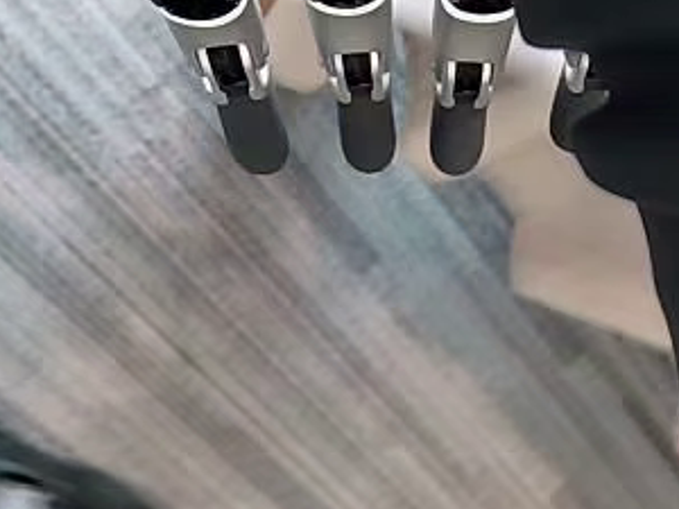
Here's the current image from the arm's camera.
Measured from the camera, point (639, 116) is 2.3 inches away.
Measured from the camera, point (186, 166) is 24.1 inches away.
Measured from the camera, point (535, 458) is 28.8 inches away.
